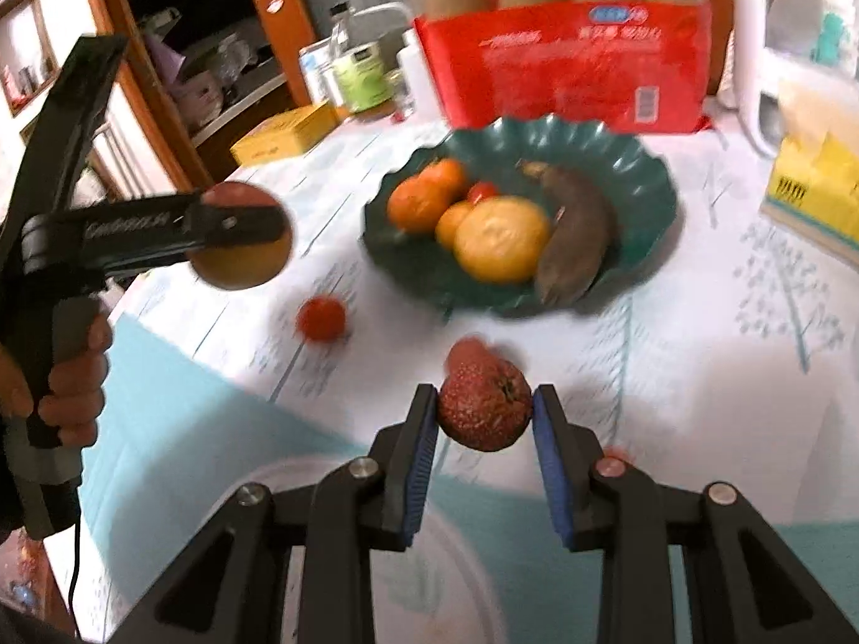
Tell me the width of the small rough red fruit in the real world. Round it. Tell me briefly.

3 centimeters wide.

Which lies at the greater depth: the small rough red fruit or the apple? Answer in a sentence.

The apple, it's more distant.

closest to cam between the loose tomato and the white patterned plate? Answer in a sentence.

The white patterned plate sits closer.

